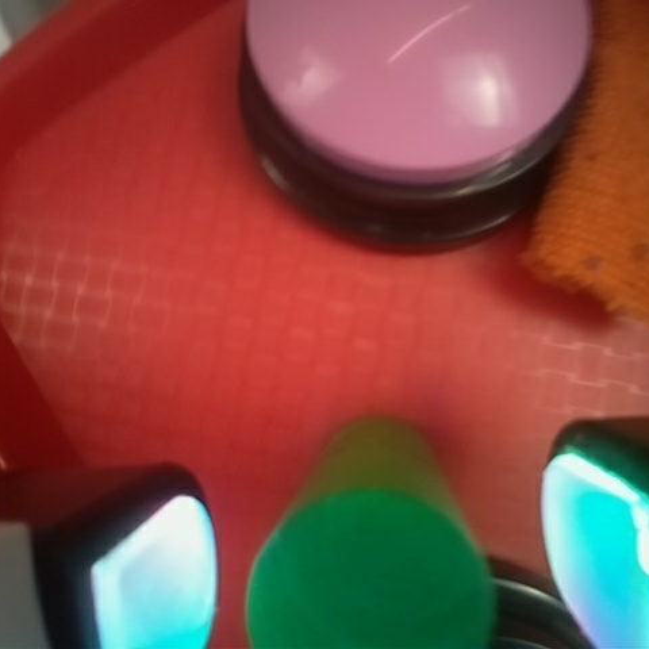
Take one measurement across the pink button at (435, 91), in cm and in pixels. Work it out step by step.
True span ≈ 6.0 cm
Edges: (267, 91), (573, 91)
Span in pixels = 573 - 267 = 306 px
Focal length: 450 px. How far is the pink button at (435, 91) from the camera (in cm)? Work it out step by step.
Depth = focal length · true span / span in pixels = 450 · 6.0 / 306 = 8.8 cm
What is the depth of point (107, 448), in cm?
10.8
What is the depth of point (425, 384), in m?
0.111
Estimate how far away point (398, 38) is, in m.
0.082
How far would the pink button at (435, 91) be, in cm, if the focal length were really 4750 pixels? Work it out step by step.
Depth = focal length · true span / span in pixels = 4750 · 6.0 / 306 = 93.1 cm
